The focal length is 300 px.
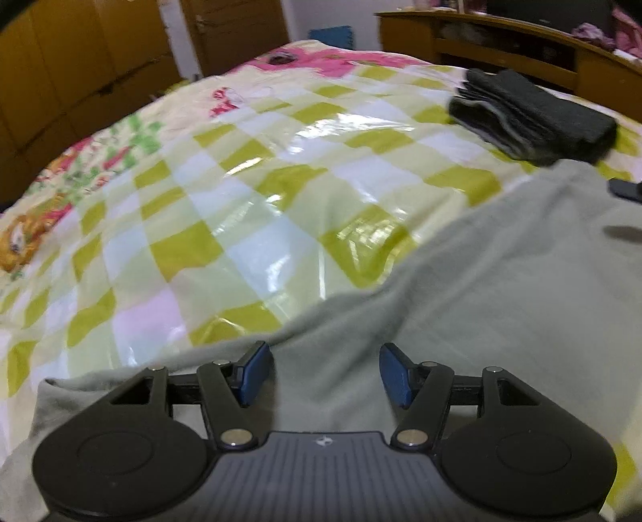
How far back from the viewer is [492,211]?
0.188 metres

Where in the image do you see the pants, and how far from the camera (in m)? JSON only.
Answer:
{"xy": [462, 289], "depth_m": 0.155}

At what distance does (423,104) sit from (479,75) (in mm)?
92

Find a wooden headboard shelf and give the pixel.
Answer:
[502,44]

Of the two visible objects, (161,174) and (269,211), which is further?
(161,174)

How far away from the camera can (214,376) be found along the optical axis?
0.090m

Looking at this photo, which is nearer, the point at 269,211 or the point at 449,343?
the point at 449,343

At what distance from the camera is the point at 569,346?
116 millimetres

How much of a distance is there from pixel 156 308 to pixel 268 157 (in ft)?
0.666

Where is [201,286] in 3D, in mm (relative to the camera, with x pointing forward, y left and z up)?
(197, 85, -6)

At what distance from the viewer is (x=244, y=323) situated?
6.83 inches

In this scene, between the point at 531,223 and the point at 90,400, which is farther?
the point at 531,223

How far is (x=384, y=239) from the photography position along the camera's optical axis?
7.62 inches

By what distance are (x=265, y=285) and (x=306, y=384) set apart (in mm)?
75

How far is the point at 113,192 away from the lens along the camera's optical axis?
1.169ft

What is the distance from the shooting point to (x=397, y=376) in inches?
4.28

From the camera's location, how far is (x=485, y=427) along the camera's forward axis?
0.058 meters

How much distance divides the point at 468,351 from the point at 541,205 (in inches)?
5.66

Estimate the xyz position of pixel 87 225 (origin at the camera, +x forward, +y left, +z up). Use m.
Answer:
(0.324, 0.336, 0.074)

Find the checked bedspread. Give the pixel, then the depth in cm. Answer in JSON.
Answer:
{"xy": [249, 193], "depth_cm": 26.6}
